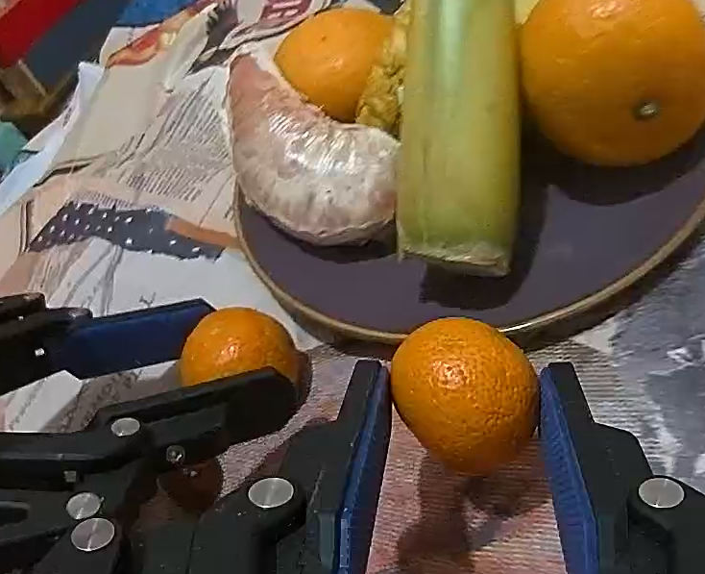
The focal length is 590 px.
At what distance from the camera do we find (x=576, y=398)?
0.101 metres

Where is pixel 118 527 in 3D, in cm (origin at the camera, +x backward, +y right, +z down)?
(-7.6, -3.5, 3.4)

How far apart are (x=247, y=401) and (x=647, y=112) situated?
13.7 cm

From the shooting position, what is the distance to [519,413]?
0.109 m

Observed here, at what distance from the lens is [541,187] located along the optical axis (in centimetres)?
19.8

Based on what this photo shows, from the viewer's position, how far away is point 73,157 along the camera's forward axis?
1.382 ft

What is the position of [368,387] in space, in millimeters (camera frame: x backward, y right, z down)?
(-111, 3, 19)

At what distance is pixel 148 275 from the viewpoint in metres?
0.247

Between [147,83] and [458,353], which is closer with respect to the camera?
[458,353]

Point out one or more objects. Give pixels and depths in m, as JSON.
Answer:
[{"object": "dark plate", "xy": [572, 264], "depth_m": 0.168}]

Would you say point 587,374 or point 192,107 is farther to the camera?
point 192,107

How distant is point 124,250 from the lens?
0.262 m

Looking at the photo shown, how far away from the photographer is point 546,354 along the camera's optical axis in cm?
15.7

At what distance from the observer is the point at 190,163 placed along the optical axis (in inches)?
11.18

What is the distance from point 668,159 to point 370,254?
10.8 centimetres

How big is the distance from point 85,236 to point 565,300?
0.239 meters

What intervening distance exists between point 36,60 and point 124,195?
89.8 cm

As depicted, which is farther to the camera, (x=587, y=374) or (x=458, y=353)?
(x=587, y=374)
